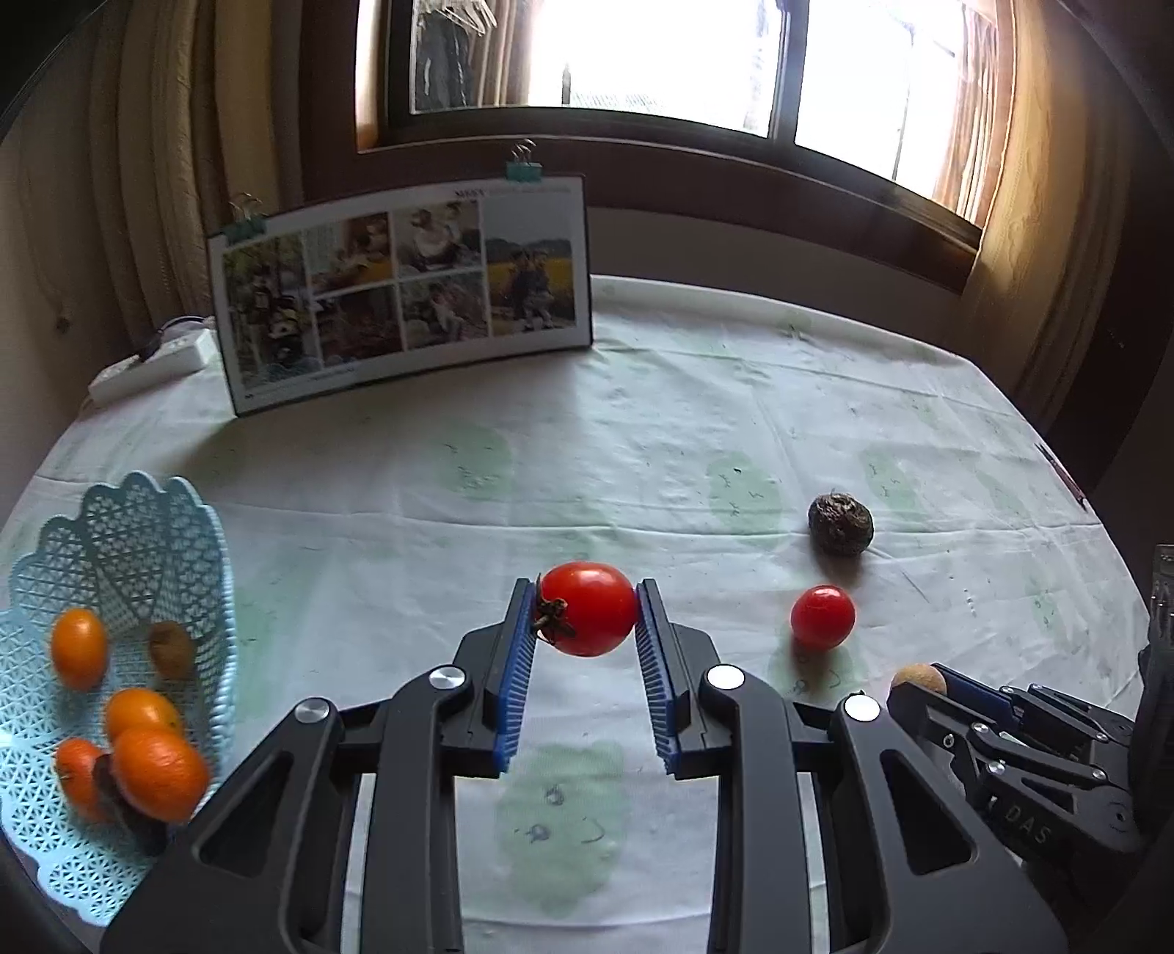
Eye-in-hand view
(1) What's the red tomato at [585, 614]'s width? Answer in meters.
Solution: Roughly 0.026m.
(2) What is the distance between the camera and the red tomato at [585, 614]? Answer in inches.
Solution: Roughly 4.2in.
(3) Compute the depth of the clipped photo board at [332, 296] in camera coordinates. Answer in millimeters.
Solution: Roughly 266mm.
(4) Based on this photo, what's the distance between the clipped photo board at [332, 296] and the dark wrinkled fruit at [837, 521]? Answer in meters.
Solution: Roughly 0.351m.
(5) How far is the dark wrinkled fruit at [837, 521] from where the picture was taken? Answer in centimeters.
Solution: Roughly 20.7cm.
